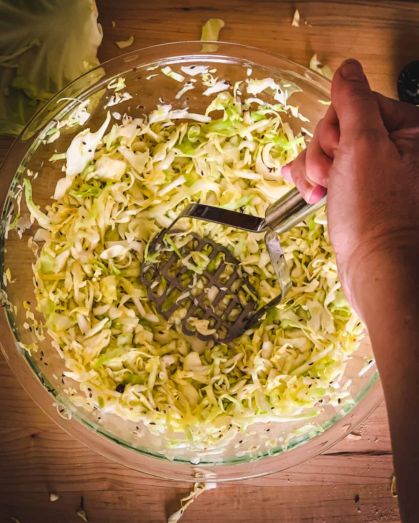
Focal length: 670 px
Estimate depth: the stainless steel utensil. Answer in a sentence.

The depth is 45.9 cm.

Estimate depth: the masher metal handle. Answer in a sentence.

The depth is 38.0 cm.

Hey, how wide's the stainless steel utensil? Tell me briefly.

8.9 cm, roughly.

